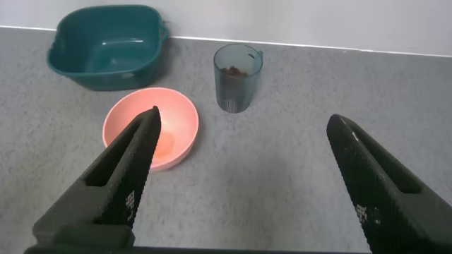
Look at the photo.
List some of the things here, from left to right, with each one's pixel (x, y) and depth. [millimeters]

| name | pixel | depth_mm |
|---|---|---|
| teal plastic container | [109, 47] | 538 |
| pink bowl | [179, 116] | 414 |
| transparent gray cup | [238, 67] | 445 |

